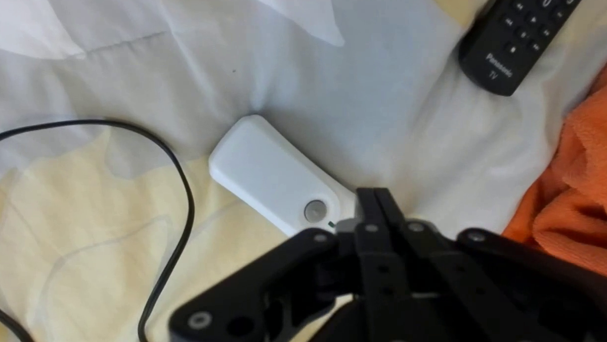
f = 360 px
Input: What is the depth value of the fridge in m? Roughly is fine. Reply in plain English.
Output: I'd need a view that shows the fridge, and this one doesn't.
Input: What depth does the camera see the spot at pixel column 88, row 288 at in m? Roughly is fine. Reply in plain English.
Output: It's 0.24 meters away.
Input: Taking depth into account, what's the distance between the spot at pixel column 388, row 99 and the spot at pixel column 540, row 136 in m? Roughly is fine. Reply in plain English.
Output: Estimated: 0.12 meters.
